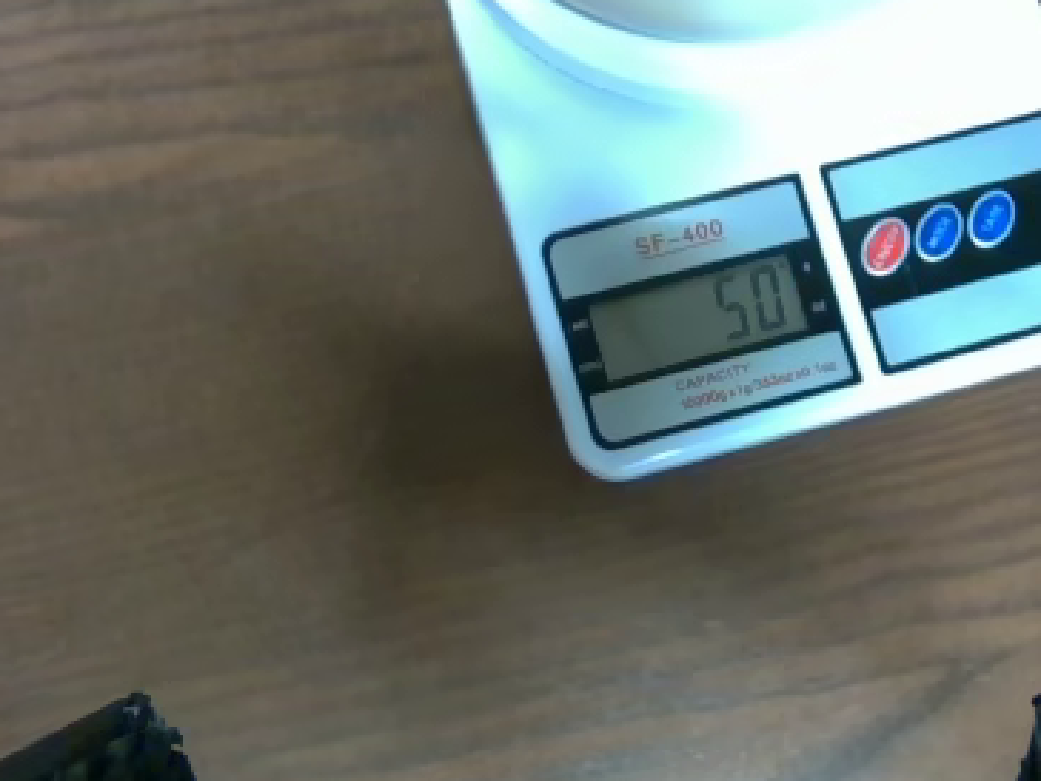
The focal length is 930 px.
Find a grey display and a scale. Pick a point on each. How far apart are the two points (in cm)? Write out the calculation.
Grey display: at (731, 309), depth ≈ 22.7 cm
Scale: at (814, 215), depth ≈ 23.1 cm
Difference across the image ≈ 3.2 cm
Depth difference = 23.1 - 22.7 = 0.4 cm
Distance = sqrt(difference across the image^2 + depth difference^2) = sqrt(3.2^2 + 0.4^2) = 3.2 cm
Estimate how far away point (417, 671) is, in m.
0.224
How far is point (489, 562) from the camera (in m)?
0.230
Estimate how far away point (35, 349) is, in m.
0.241
